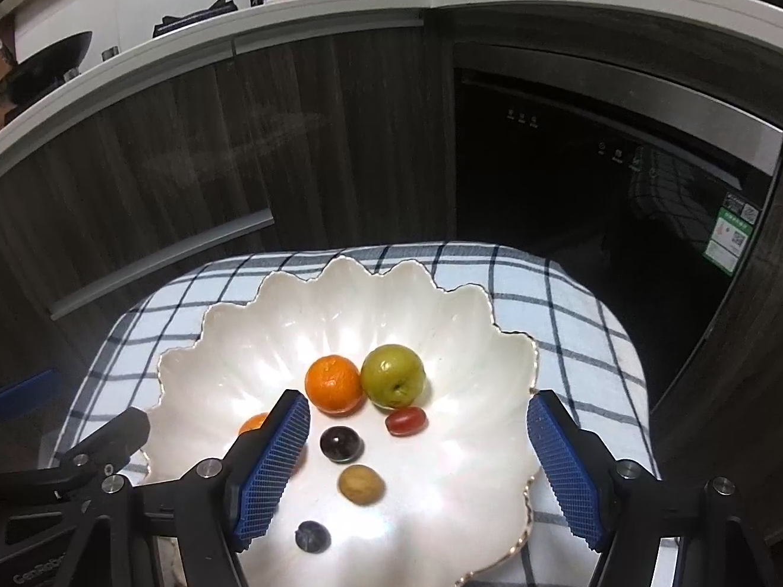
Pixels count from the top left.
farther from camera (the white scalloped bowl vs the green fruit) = green fruit
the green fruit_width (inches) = 1.8
